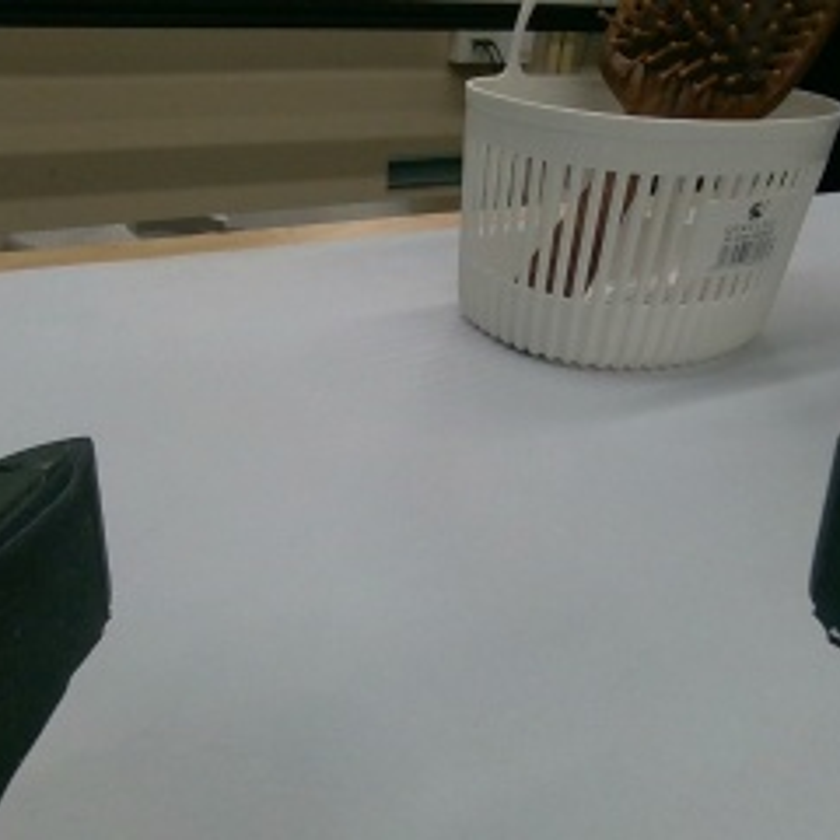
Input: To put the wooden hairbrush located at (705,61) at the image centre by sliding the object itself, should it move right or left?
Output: left
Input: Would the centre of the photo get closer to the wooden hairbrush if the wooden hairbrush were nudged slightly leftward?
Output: yes
